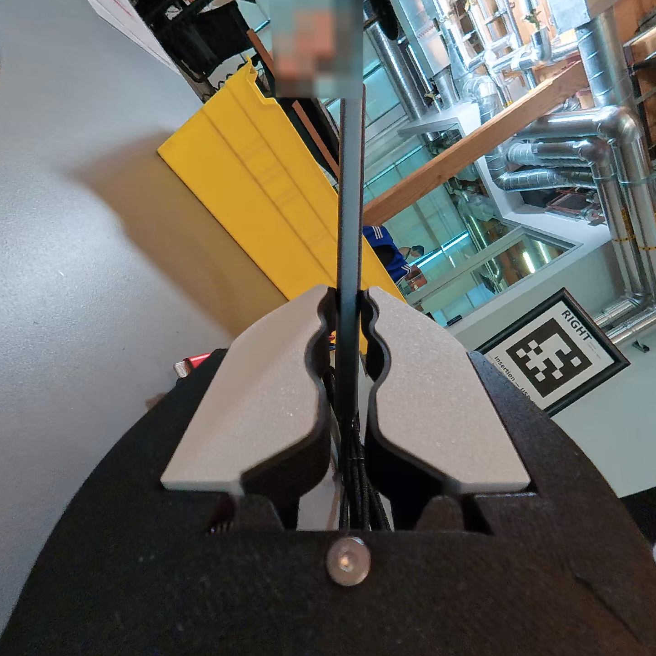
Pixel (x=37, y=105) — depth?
~19.1 centimetres
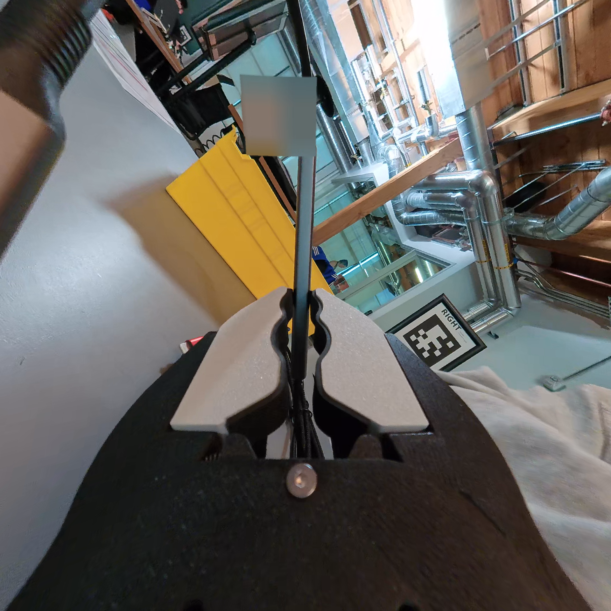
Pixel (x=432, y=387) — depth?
~7.3 centimetres
